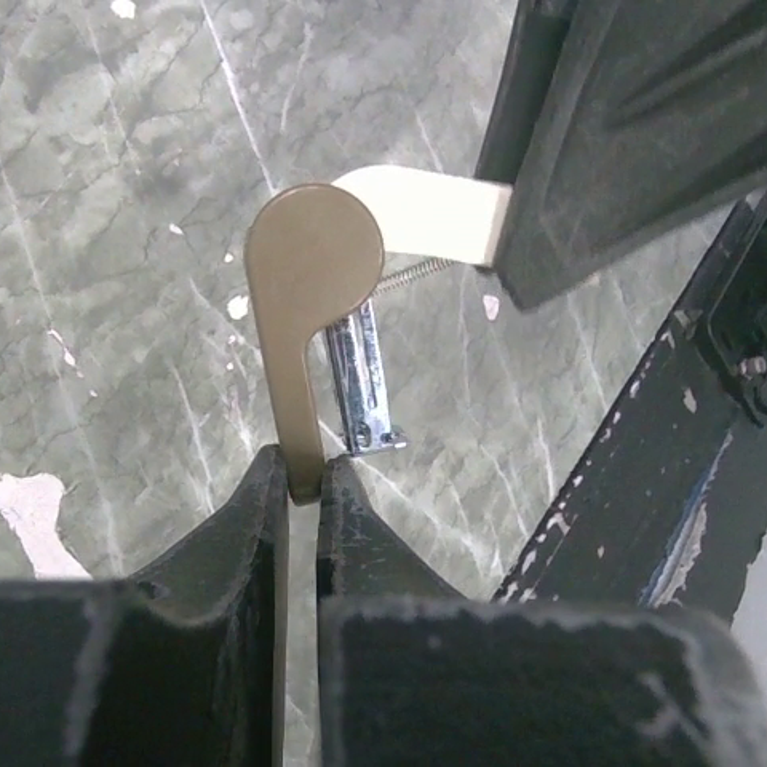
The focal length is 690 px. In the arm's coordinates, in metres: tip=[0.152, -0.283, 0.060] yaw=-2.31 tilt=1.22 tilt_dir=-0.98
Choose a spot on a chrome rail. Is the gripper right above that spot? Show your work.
Chrome rail: pixel (361, 384)
Going straight down, the gripper lands at: (215, 490)
Gap right in the image ≈ 0.004 m
Gap up in the image ≈ 0.016 m
Image right, in the arm's axes = (cos(yaw), sin(yaw)) = (cos(-2.31), sin(-2.31)) = (-0.674, -0.739)
Image up, in the arm's axes = (-sin(yaw), cos(yaw)) = (0.739, -0.674)
Move = gap right * image right + gap up * image up = 0.004 * (-0.674, -0.739) + 0.016 * (0.739, -0.674) = (0.009, -0.014) m
Target = tip + move = (0.152, -0.283) + (0.009, -0.014) = (0.161, -0.297) m
Length of the move = sqrt(0.009^2 + (-0.014)^2) = 0.017 m
Lined up (within 0.02 m)? 0.017 < 0.02, so yes
